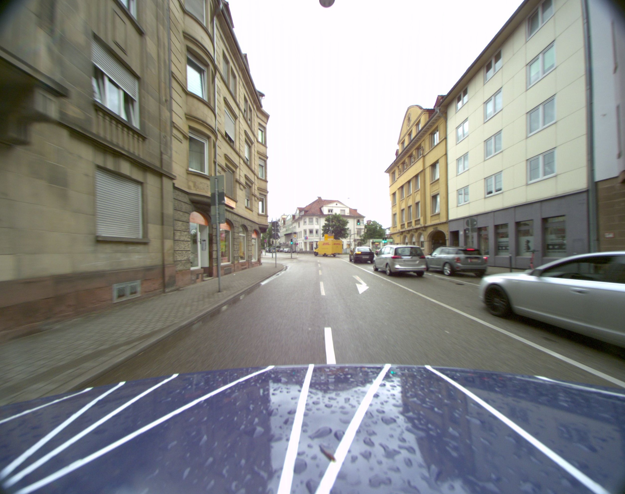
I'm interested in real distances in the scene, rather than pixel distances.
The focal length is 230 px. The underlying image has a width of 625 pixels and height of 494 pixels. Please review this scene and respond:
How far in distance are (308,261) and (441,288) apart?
19.0 metres

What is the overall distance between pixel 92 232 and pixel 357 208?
7758 centimetres

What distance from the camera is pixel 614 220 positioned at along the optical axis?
8934 millimetres

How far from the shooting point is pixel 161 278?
7505 mm

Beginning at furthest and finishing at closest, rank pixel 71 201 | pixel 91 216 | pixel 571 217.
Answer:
1. pixel 571 217
2. pixel 91 216
3. pixel 71 201

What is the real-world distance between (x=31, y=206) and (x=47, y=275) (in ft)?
4.33

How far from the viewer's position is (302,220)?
71964 mm

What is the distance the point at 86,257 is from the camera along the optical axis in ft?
17.0

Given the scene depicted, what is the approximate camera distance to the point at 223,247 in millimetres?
13529

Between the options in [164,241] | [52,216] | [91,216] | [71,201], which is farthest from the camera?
[164,241]

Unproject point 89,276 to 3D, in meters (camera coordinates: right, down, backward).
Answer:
(-5.19, 0.68, -5.26)

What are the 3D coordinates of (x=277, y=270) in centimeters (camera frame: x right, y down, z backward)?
(-265, 176, -1698)

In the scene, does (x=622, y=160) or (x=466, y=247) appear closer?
(x=622, y=160)

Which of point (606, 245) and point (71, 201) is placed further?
point (606, 245)

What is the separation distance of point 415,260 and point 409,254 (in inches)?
46.4

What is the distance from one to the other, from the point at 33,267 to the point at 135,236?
285 centimetres

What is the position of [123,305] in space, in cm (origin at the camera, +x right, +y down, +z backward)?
(-511, 157, -609)

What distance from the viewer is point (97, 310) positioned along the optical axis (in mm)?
5372

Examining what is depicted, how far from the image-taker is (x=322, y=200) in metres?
72.3

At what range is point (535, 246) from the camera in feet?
39.7

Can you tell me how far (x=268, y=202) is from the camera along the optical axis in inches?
841

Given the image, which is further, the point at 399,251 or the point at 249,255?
the point at 249,255

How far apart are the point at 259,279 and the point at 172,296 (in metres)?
4.62
